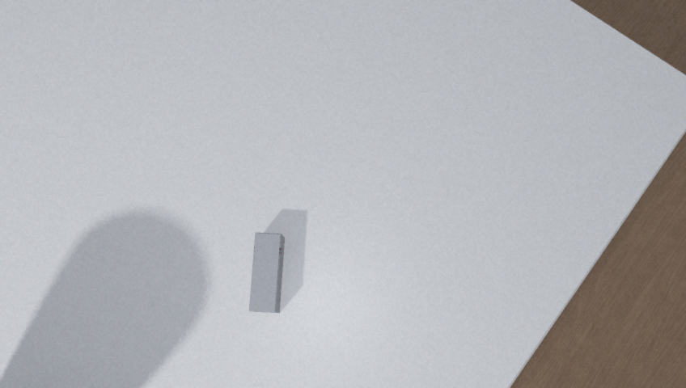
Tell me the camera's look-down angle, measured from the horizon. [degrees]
About 78 degrees
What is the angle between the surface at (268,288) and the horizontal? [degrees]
About 0 degrees
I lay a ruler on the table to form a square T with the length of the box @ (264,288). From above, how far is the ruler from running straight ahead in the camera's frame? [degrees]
About 87 degrees
